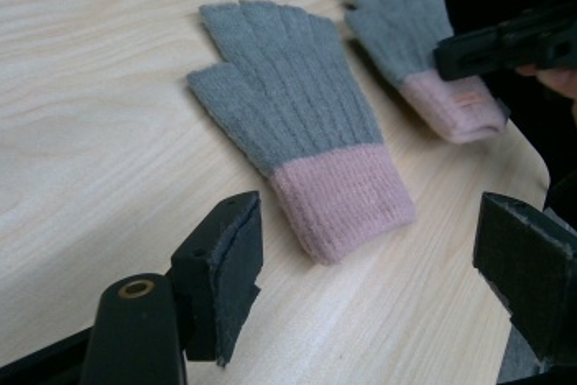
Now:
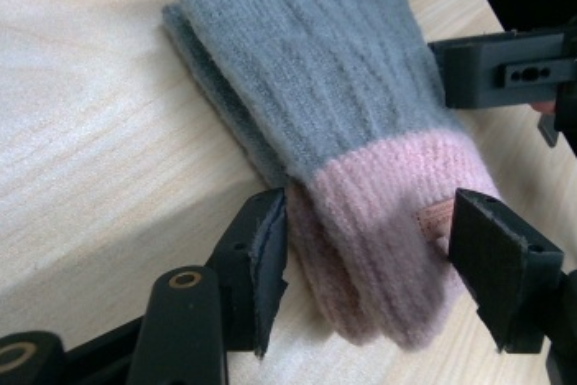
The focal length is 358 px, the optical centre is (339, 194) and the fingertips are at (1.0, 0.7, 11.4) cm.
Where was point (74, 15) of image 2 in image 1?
[140, 89]
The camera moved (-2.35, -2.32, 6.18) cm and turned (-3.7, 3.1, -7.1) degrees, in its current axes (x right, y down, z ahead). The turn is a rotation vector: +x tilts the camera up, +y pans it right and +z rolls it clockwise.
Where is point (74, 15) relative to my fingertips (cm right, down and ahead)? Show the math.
In image 1: (140, 89)
Lens distortion: small
Corrected for the turn = (140, 89) rotated by (3.7, -3.1, 7.1) degrees = (126, 33)
Disparity in x = 126 - 74 = 52 px
Pixels from centre = 126 - 339 = -213 px
Depth = (focal length * move right - pixels from centre * move ahead) / disparity = (358 * (-2.35) - (-213) * 6.18) / 52 = (-841.3 - (-1316.34)) / 52 = 475.04 / 52 = 9.1 cm
Right of the camera = (x - centre x) * depth / focal length = (74 - 339) * 9.1 / 358 = -6.7 cm
Down from the camera = (y - centre y) * depth / focal length = (15 - 194) * 9.1 / 358 = -4.5 cm
Offset = (right, down, depth) - fingertips = (-6.7, -4.5, 9.1) - (1.0, 0.7, 11.4) = (-7.7, -5.2, -2.3) cm
Between the fingers? no
